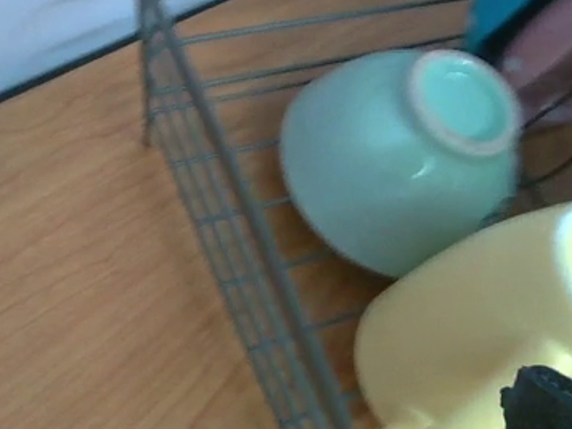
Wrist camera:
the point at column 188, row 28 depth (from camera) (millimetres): 349
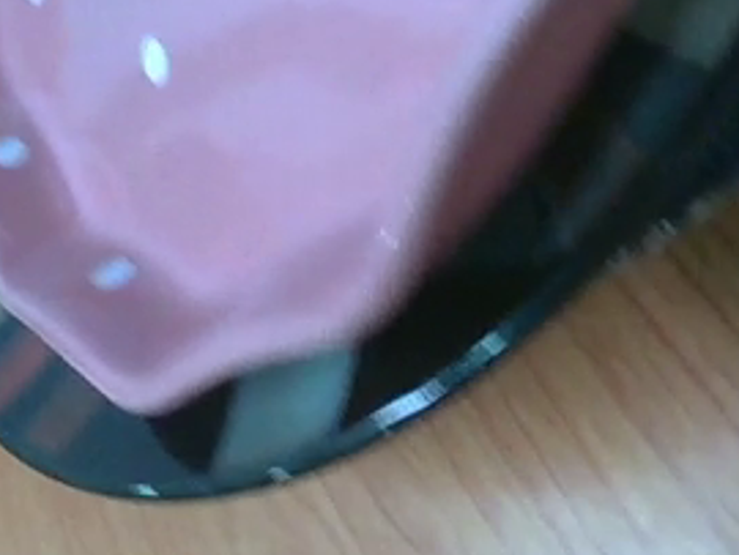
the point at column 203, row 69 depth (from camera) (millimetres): 151
